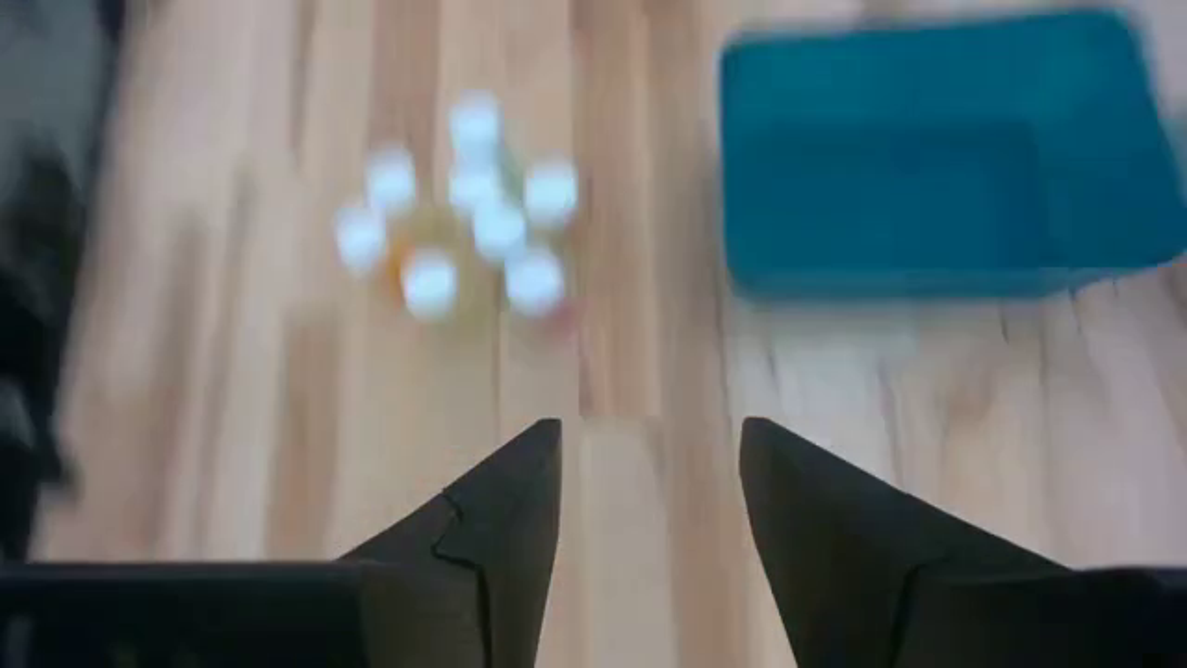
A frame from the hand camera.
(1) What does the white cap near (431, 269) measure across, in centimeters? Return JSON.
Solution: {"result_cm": 2.7}
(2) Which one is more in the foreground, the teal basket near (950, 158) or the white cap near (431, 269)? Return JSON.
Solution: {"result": "white cap"}
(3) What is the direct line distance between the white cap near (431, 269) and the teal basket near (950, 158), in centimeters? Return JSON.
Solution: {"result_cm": 28.4}
